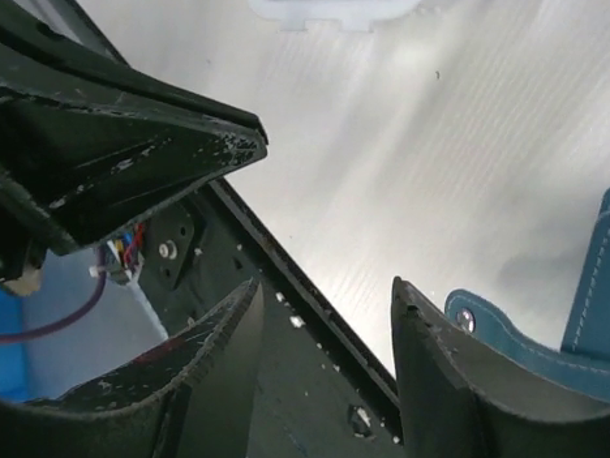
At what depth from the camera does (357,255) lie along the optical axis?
261 millimetres

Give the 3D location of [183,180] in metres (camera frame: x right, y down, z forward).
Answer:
(-0.047, -0.019, 0.200)

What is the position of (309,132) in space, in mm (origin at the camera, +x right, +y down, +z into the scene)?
(3, -52, 274)

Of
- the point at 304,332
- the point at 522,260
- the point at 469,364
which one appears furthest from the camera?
the point at 304,332

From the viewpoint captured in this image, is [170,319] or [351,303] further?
[170,319]

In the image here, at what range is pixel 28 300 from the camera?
0.626 meters

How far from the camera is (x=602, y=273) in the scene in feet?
0.489

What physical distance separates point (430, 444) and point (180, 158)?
5.57 inches

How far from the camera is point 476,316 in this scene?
0.570ft

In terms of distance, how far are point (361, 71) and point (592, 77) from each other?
0.346ft

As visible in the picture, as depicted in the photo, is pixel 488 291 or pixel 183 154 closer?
pixel 183 154

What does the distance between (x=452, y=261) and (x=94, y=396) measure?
17.8 cm

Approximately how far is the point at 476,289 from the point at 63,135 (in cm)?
16.9

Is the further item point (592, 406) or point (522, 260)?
point (522, 260)

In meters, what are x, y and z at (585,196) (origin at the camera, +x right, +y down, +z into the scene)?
(0.103, -0.012, 0.179)

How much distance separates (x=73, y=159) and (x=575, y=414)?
0.565ft

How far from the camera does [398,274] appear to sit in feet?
0.801

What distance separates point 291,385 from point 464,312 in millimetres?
157

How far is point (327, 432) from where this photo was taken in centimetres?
28.9

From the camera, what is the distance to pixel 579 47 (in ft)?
0.570

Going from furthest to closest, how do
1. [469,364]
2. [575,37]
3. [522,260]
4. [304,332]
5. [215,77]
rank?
[215,77], [304,332], [522,260], [575,37], [469,364]

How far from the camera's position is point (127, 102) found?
17.1 cm

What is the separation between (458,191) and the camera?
0.707ft
